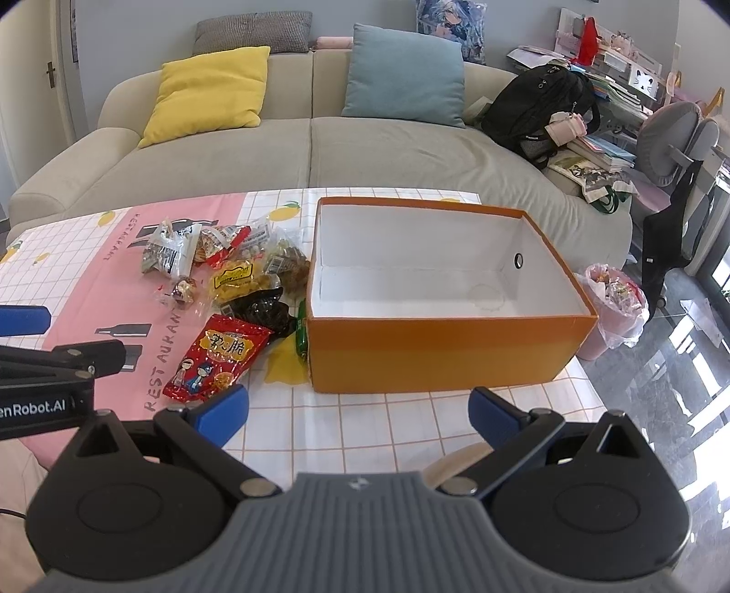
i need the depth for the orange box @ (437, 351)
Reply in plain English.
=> The camera is 31.9cm from the orange box @ (437, 351).
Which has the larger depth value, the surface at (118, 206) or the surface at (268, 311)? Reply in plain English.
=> The surface at (118, 206) sits farther back.
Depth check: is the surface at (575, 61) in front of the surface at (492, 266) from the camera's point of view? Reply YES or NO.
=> NO
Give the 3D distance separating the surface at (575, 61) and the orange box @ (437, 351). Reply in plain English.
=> I'd say 178.7cm.
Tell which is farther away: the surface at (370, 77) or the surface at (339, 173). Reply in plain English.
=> The more distant is the surface at (370, 77).
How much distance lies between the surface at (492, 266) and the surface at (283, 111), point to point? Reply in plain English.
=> 108.3cm
